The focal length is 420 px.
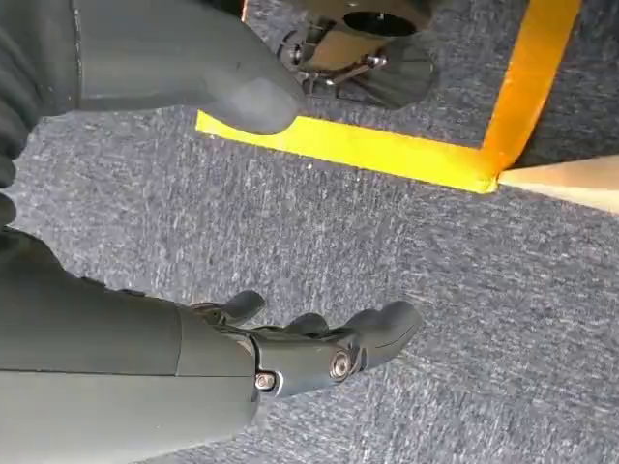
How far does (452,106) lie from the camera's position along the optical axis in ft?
2.200

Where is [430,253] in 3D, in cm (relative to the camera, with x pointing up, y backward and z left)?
(-3.7, -71.5, -20.6)

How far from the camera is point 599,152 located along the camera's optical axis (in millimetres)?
619

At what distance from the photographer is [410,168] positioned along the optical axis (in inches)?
27.75

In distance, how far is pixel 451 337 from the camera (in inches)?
28.53

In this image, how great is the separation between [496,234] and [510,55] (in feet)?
0.905

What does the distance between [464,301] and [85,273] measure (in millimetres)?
825

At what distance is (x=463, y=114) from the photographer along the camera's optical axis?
668mm

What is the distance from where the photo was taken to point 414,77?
668mm

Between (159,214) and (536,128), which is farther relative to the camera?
(159,214)

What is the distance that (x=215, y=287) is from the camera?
85.9 centimetres

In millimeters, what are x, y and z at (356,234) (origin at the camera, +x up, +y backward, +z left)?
(-4, -750, -83)

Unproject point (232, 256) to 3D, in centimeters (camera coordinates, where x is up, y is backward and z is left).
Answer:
(-4.9, -83.4, 15.4)

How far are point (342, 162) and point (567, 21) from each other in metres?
0.388

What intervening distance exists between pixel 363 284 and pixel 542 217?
1.017 ft

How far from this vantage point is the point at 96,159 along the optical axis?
908 mm

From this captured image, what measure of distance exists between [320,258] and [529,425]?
17.98 inches

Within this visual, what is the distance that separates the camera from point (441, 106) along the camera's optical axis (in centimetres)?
67.6

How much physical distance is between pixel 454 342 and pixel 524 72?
1.477 feet

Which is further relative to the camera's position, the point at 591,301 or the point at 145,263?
the point at 145,263
